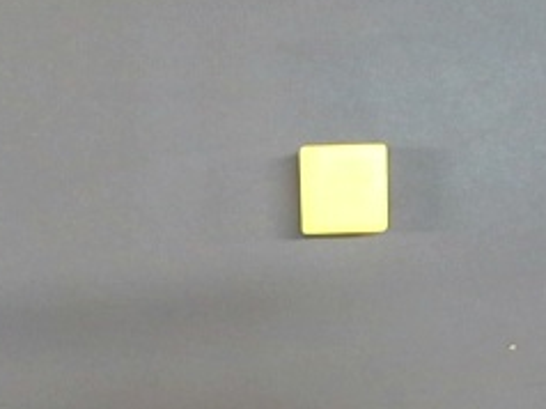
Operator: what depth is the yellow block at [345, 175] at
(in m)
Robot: The yellow block at [345, 175] sits 0.503 metres from the camera.
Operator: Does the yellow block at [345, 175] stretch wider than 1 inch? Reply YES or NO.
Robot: YES
